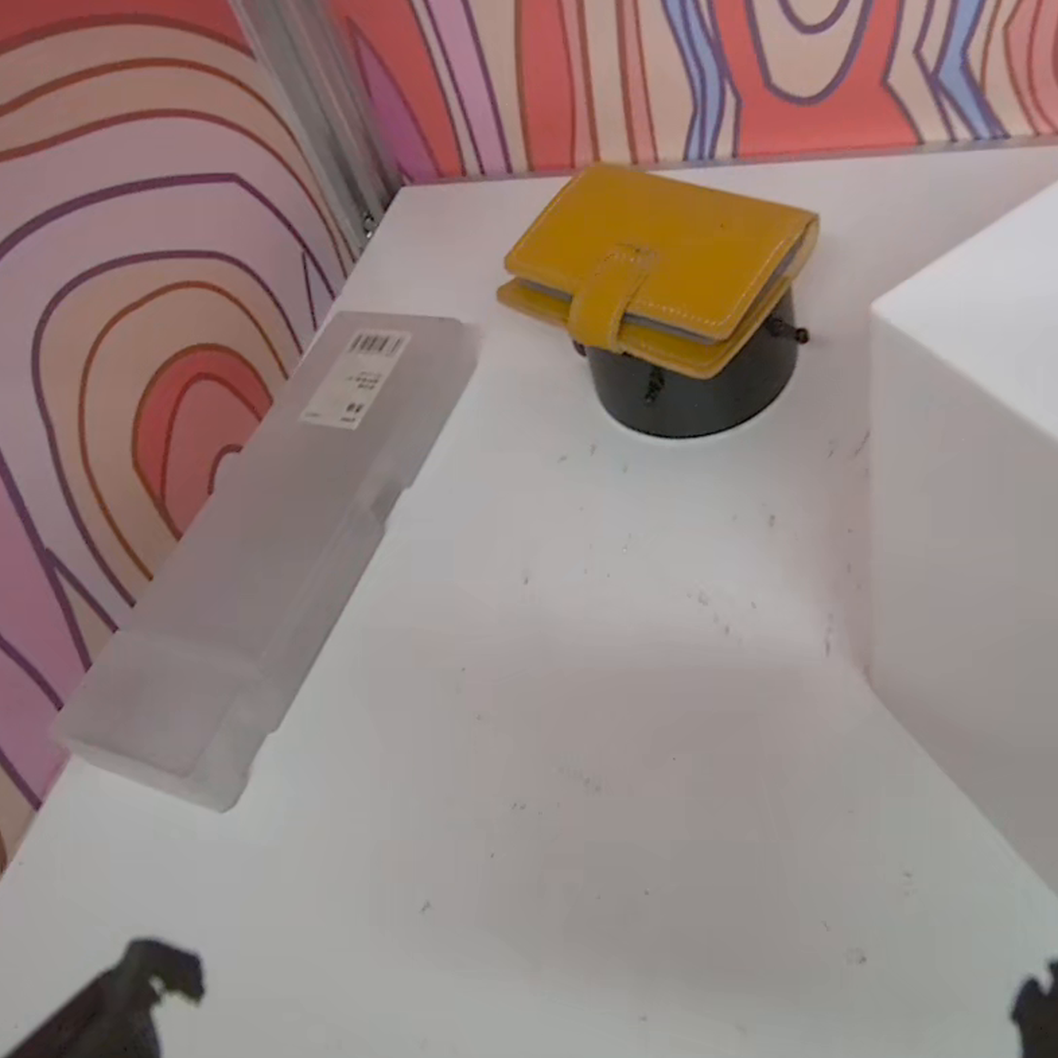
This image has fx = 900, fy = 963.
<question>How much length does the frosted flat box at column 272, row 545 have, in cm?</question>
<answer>21.1cm</answer>
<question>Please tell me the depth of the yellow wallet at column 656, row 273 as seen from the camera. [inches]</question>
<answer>13.1in</answer>
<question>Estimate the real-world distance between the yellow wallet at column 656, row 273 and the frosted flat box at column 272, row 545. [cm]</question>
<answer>17.6cm</answer>
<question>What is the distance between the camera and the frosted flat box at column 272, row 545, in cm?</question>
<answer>35.1cm</answer>
